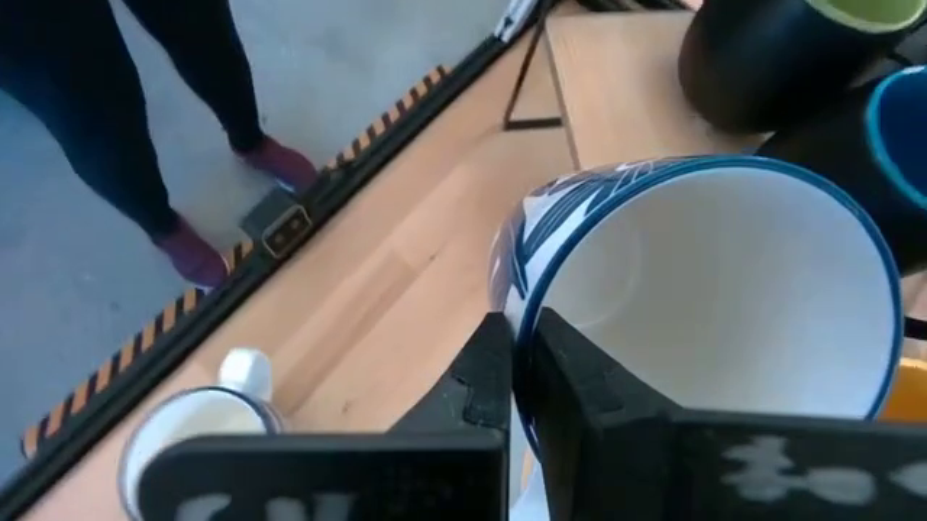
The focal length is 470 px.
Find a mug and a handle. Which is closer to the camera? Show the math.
Mug: at (777, 52), depth ~ 25.0 cm
Handle: at (242, 362), depth ~ 37.8 cm
Comparison: 25.0 < 37.8
Answer: mug
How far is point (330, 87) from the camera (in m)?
1.357
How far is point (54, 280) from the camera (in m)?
1.120
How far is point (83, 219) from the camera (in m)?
1.179
